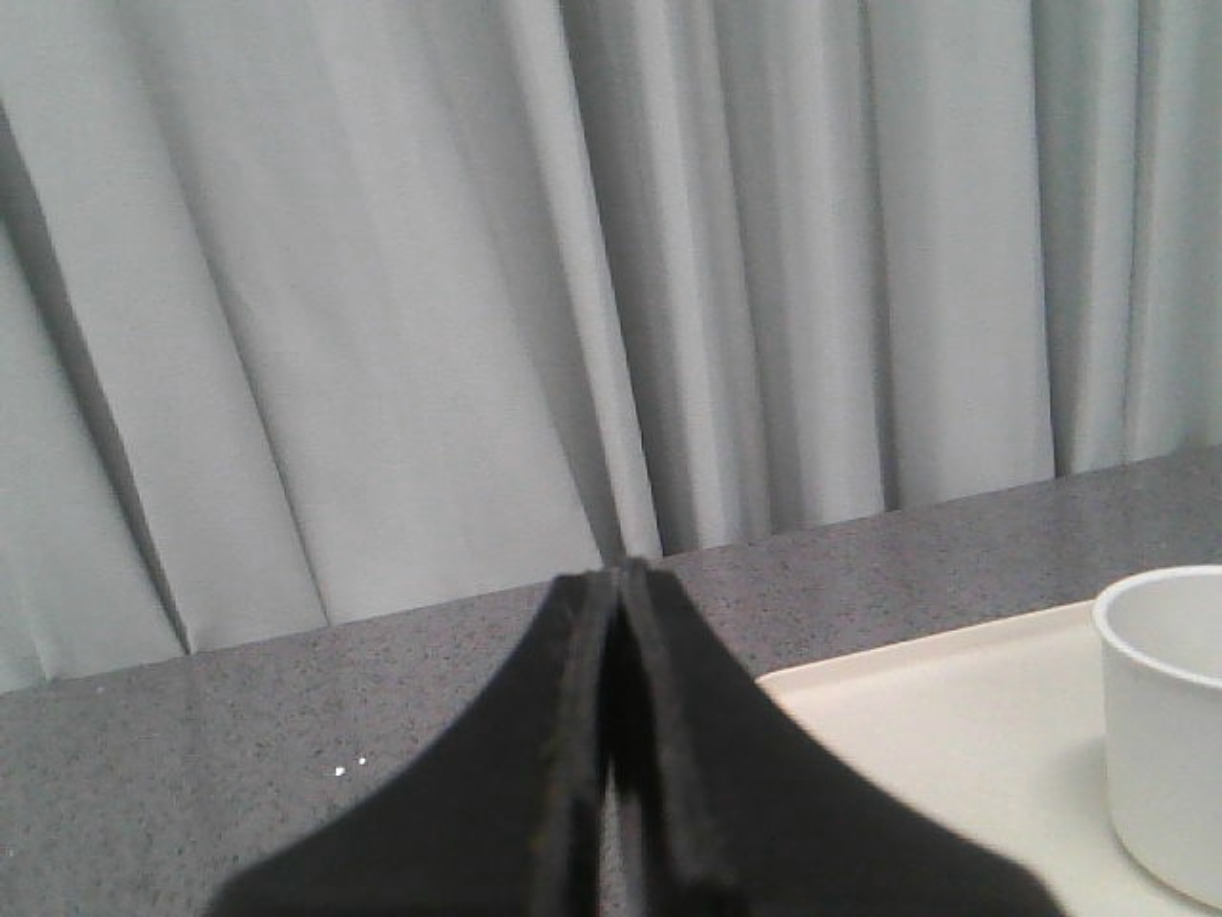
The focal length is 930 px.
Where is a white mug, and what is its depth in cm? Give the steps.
Position in the image: (1159, 616)
Edges: (1158, 570), (1158, 875)
Apparent size = 875 − 570 = 305 px
Real size ≈ 10.6 cm
Depth = focal length × real size / apparent size = 930 × 10.6 / 305 = 32.3 cm
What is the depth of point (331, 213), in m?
0.584
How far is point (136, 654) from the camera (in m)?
0.614
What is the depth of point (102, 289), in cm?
54.5
